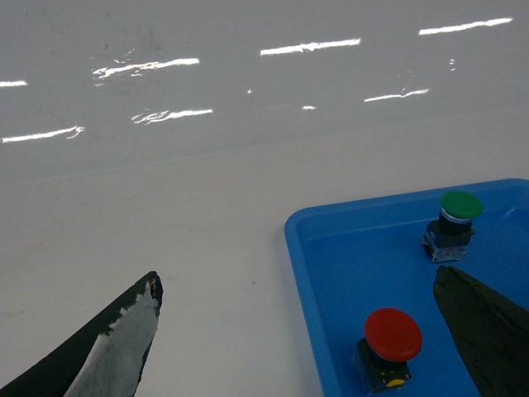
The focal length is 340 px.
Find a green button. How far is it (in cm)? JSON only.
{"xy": [459, 204], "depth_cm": 32.0}
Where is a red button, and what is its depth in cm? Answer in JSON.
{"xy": [393, 335], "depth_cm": 22.9}
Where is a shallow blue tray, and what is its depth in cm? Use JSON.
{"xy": [360, 260], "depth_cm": 37.2}
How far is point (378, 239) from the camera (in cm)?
39.3
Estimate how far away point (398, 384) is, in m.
0.24
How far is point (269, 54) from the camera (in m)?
0.53
